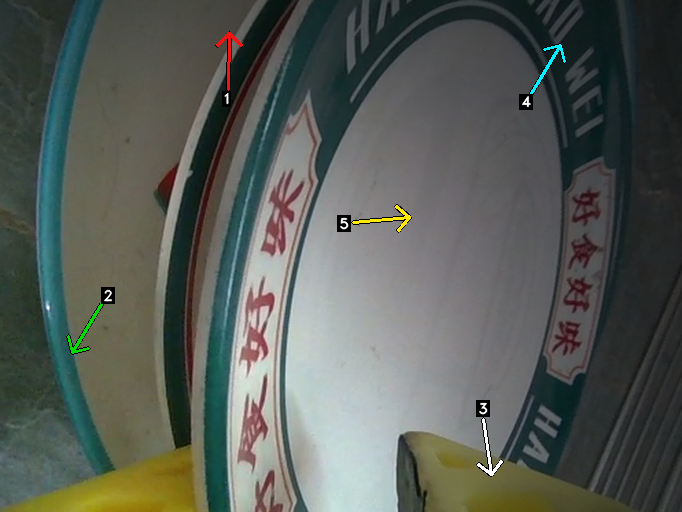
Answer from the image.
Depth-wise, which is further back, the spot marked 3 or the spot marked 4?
spot marked 4
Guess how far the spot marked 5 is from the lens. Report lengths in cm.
13.1
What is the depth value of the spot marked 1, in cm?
10.3
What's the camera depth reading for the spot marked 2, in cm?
8.0
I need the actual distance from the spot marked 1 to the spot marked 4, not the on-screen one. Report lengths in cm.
9.6
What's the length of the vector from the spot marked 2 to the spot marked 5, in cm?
8.1
